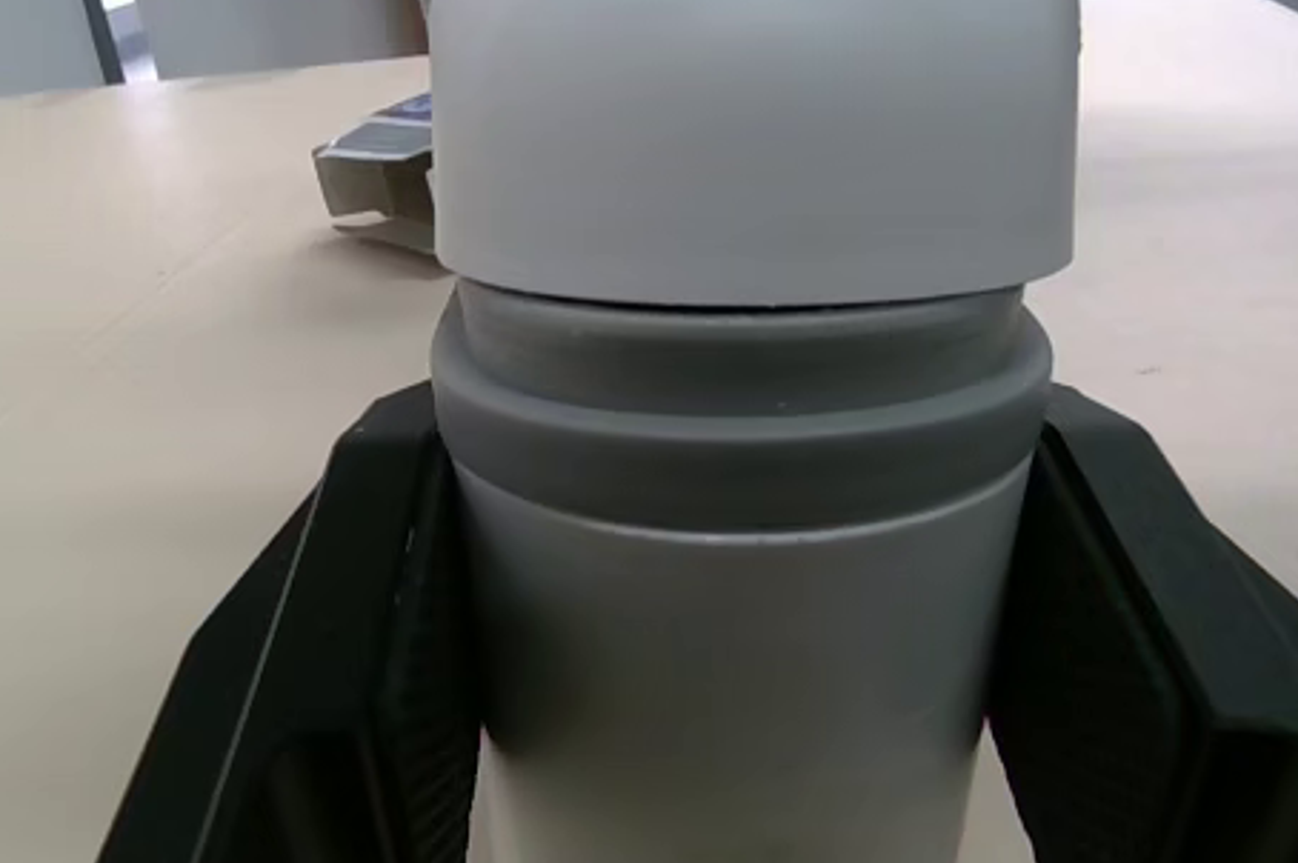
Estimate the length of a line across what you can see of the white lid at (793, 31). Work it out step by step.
Physical size ≈ 4.0 cm
Edges: (433, 31), (1076, 31)
Size in pixels = 1076 - 433 = 643 px
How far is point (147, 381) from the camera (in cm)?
29.3
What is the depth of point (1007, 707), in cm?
8.2
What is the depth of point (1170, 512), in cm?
6.9
